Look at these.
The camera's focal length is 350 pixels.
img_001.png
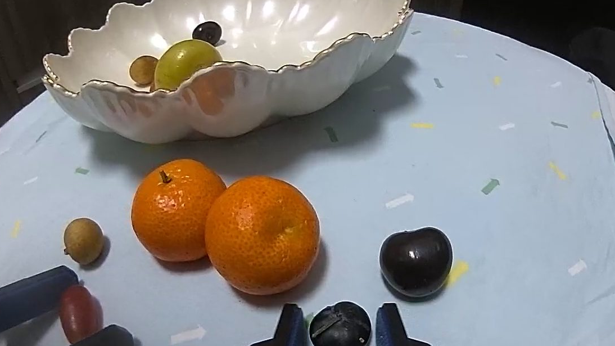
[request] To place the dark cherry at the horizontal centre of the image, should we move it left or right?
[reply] Left
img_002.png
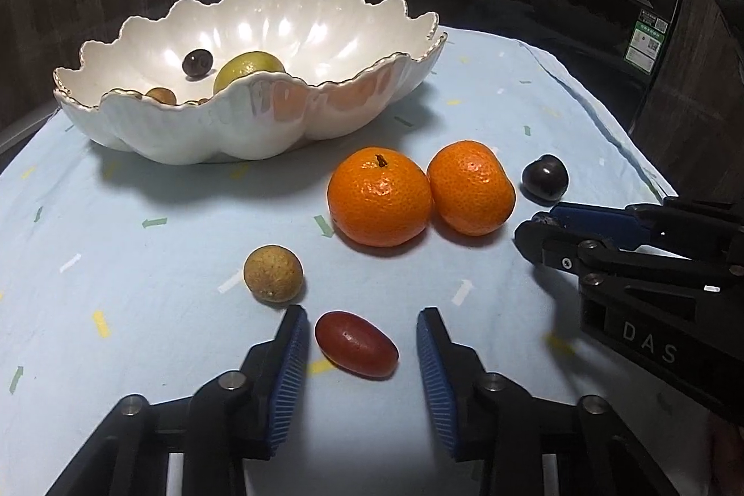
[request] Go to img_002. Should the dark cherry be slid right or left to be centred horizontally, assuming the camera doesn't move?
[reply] Right
